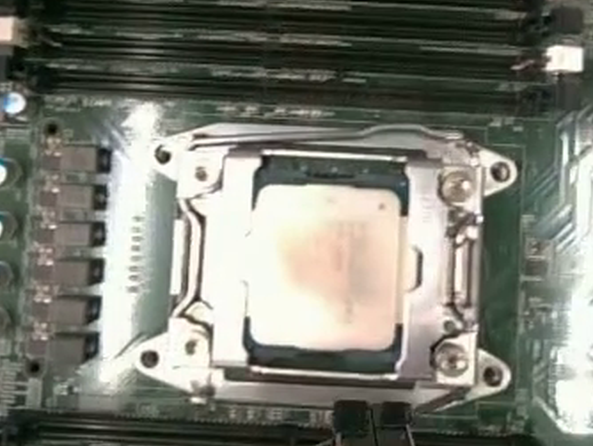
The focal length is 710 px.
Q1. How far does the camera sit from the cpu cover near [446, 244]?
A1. Somewhere near 18.9 cm.

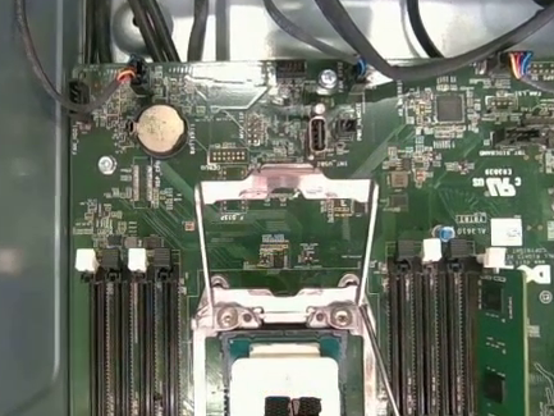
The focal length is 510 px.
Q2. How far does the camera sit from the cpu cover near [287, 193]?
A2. Somewhere near 21.2 cm.

